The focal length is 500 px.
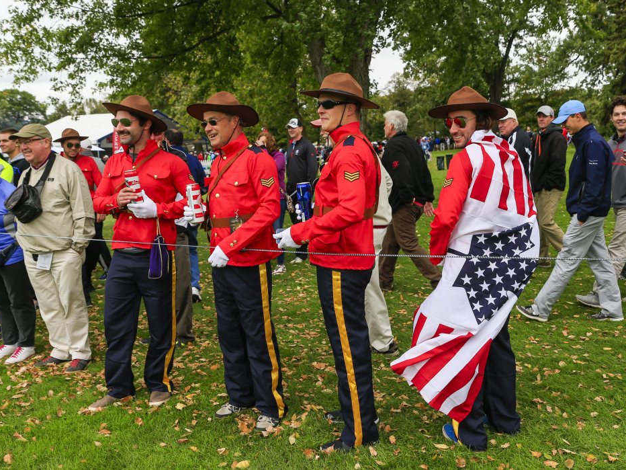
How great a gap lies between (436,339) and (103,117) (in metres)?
39.3

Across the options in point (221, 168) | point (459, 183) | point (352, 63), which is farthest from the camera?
point (352, 63)

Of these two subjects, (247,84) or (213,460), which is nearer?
(213,460)

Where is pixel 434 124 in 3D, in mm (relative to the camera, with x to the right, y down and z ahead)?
(14932, -13649, 62167)

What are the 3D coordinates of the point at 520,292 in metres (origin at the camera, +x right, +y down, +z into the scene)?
(1.41, 0.39, 3.44)

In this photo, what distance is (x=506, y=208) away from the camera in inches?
128

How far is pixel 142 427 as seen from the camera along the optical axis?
13.4ft

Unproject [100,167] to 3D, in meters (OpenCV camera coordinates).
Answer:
(-8.05, -2.57, 19.14)

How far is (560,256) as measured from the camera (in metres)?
6.21

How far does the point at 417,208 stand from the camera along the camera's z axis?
22.7 feet

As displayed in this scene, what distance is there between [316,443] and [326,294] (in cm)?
116

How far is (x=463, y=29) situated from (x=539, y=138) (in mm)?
5838

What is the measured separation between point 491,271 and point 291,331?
3.40 metres

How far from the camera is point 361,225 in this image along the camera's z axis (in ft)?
11.4

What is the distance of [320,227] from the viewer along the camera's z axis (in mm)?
3232

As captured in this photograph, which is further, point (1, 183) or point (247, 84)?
point (247, 84)

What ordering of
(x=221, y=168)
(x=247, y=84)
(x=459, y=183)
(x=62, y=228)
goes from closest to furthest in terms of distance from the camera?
(x=459, y=183), (x=221, y=168), (x=62, y=228), (x=247, y=84)

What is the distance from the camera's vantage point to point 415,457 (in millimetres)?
3468

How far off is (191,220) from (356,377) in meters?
1.74

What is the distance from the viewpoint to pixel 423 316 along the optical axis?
3452 millimetres

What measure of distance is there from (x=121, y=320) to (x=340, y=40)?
8.39 meters

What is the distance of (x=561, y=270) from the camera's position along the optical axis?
5859mm

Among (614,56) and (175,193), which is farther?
(614,56)
